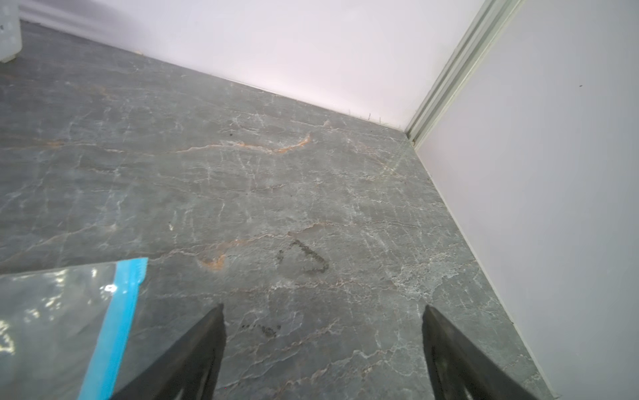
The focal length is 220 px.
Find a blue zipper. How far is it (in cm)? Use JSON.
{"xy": [118, 319], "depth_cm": 11.0}
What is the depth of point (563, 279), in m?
0.244
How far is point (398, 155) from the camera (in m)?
0.402
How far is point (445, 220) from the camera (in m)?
0.323
